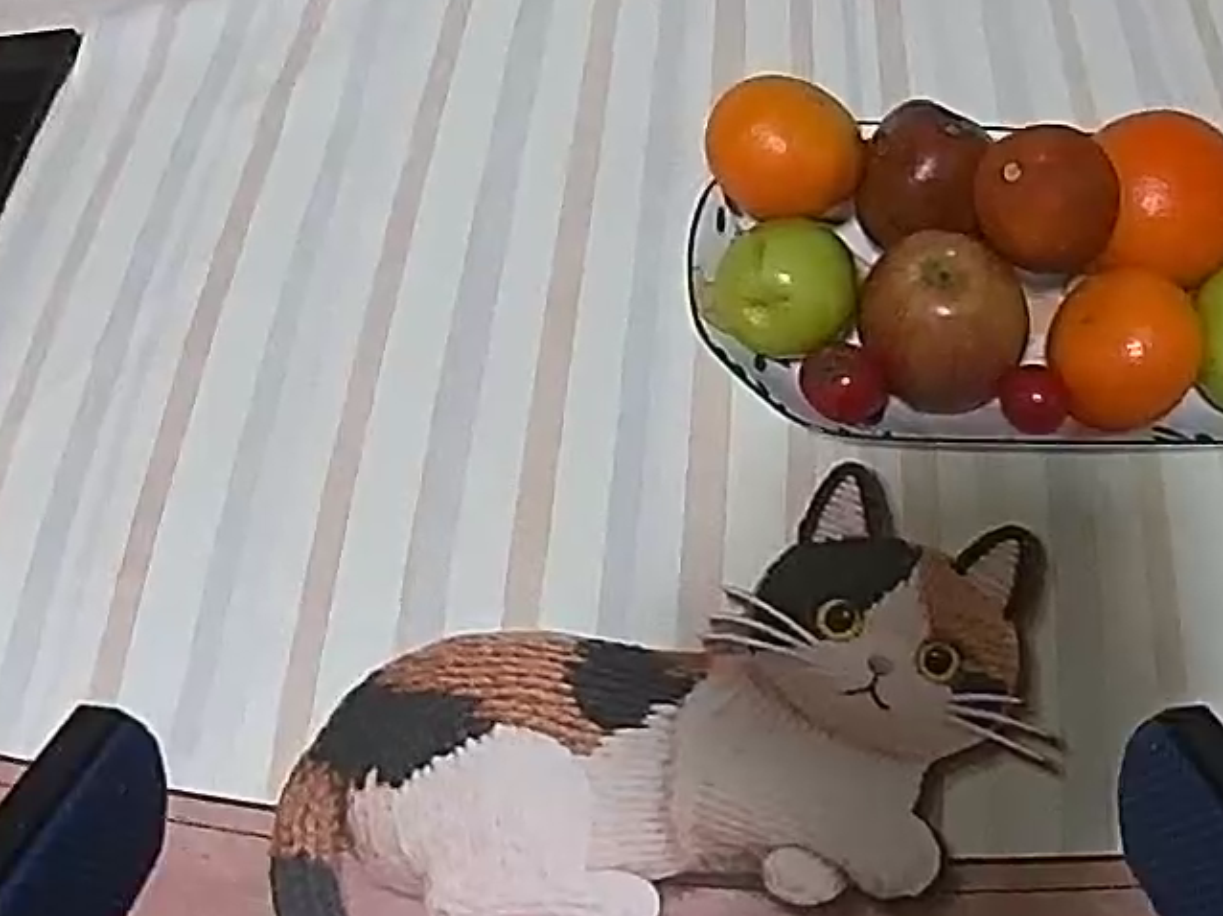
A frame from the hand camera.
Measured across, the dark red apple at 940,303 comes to 6.2 centimetres.
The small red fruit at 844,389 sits 42.4 centimetres from the camera.
